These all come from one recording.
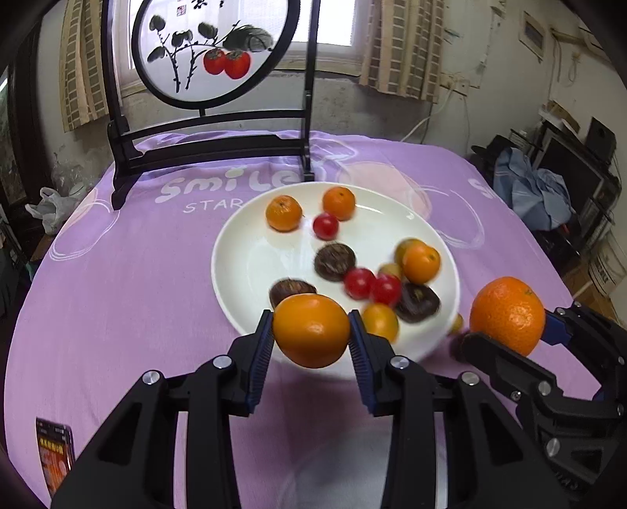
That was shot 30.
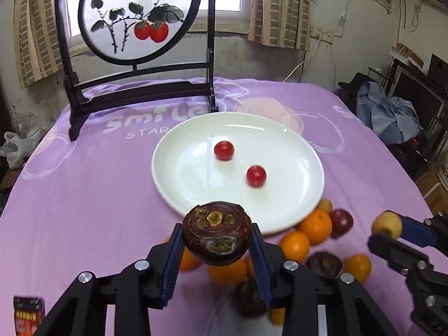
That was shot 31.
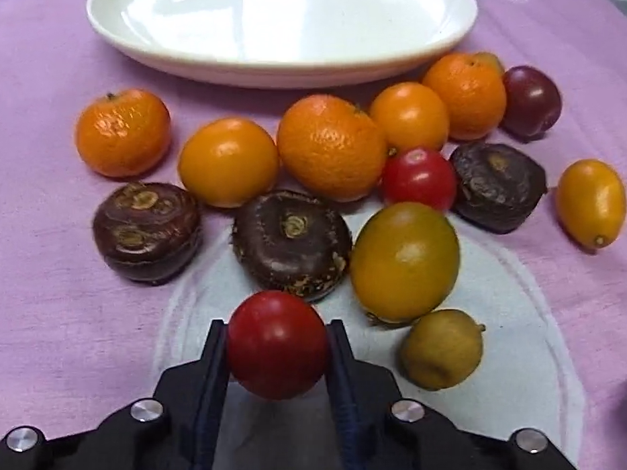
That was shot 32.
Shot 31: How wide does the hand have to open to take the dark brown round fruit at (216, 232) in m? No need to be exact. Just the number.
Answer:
0.04
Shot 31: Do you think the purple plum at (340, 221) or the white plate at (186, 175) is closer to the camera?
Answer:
purple plum
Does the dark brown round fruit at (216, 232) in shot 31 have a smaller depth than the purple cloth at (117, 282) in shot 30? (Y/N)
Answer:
Y
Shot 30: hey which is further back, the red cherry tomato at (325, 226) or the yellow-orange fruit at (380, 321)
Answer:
red cherry tomato
